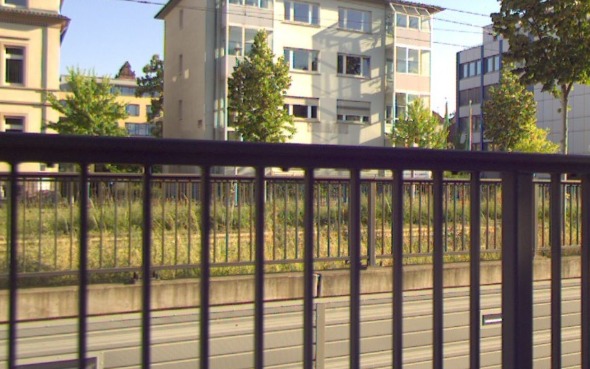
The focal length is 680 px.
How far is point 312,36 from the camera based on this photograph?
44545 mm

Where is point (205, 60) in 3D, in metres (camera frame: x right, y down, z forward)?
(-5.24, -7.20, 42.02)

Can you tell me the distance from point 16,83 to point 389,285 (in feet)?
115

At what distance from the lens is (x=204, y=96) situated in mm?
42045

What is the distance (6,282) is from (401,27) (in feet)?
137

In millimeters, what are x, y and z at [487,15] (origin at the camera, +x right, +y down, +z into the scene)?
(3230, -2737, 11060)

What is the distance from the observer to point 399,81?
4547 cm

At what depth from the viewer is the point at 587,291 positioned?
8.81 metres

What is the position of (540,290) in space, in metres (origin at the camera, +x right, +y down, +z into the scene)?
(3.18, 1.33, 8.50)

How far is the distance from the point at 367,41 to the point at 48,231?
33287mm

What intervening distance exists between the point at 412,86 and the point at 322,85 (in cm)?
619

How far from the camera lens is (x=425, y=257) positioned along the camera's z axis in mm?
7949

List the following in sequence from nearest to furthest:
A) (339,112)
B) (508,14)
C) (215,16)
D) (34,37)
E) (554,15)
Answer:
(554,15)
(508,14)
(34,37)
(215,16)
(339,112)

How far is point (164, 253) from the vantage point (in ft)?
25.7

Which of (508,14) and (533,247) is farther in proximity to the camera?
(508,14)

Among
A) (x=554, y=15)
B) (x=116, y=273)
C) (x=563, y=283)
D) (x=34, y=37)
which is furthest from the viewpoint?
(x=34, y=37)

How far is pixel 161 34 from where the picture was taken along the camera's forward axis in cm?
5258

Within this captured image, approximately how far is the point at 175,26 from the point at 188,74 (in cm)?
518

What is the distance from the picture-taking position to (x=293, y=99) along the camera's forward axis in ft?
163

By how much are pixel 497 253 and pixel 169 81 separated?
43.7 metres

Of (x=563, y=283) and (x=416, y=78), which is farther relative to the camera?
(x=416, y=78)

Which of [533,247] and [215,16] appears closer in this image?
[533,247]

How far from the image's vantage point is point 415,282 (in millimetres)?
7719
